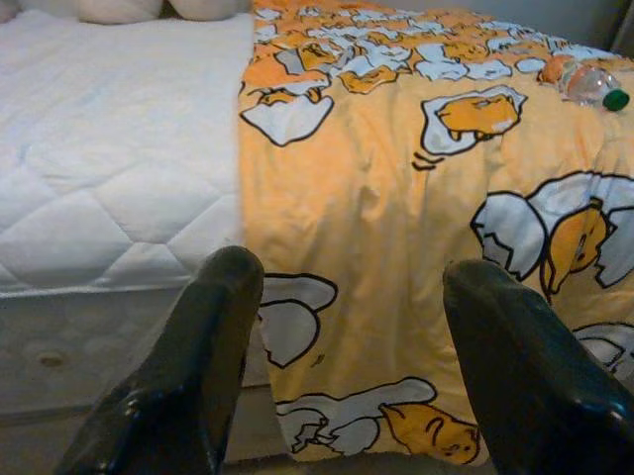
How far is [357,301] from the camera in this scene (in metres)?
0.486

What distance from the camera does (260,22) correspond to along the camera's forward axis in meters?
1.176

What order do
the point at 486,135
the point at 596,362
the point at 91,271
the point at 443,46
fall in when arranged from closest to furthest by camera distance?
the point at 596,362
the point at 91,271
the point at 486,135
the point at 443,46

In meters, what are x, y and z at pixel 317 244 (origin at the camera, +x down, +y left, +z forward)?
(0.009, 0.003, 0.452)

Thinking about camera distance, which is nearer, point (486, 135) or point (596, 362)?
point (596, 362)

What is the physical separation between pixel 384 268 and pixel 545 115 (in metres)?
0.347

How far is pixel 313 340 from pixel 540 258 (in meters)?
0.294

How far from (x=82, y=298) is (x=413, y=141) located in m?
0.429

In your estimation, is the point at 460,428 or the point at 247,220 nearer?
the point at 247,220

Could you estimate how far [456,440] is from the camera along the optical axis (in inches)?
23.29

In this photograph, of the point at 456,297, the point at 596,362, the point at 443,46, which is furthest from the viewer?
the point at 443,46

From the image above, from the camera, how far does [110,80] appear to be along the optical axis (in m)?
0.748

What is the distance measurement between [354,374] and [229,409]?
493 millimetres

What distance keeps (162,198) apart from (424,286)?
0.325m

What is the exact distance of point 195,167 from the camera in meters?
0.490

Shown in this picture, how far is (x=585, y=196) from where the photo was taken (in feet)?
1.613

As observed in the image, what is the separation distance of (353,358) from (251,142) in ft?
1.010

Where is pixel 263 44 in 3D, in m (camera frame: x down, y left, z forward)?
(-0.453, 0.135, 0.947)

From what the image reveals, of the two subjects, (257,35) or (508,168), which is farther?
(257,35)

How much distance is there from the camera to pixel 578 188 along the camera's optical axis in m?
0.494

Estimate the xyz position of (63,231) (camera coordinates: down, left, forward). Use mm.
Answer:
(-6, 275, 432)

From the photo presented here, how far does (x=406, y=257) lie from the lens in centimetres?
47.7

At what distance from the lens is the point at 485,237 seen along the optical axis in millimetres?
489
